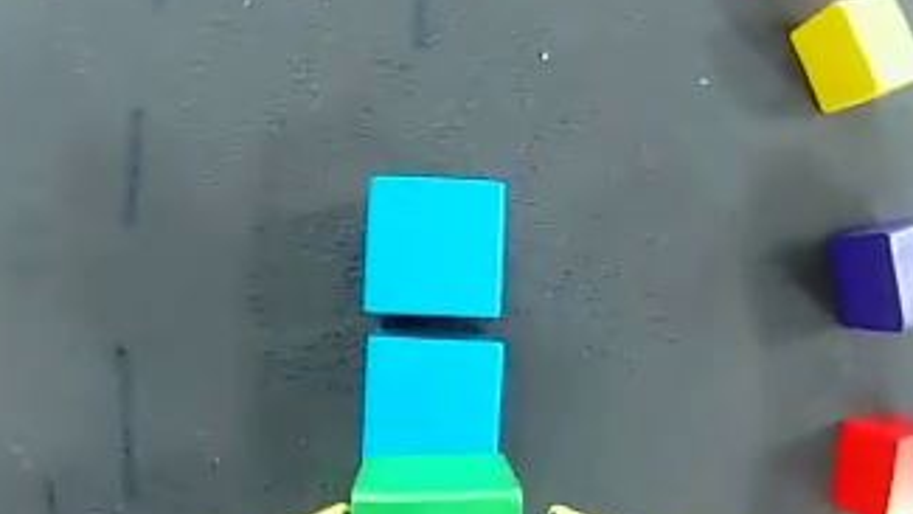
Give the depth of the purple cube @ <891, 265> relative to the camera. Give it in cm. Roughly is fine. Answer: 13 cm.
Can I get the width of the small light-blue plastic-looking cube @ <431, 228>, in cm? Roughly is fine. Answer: 3 cm.
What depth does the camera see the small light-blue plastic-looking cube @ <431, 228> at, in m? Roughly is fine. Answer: 0.13 m.
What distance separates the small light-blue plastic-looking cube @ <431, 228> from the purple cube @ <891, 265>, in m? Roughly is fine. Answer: 0.13 m.
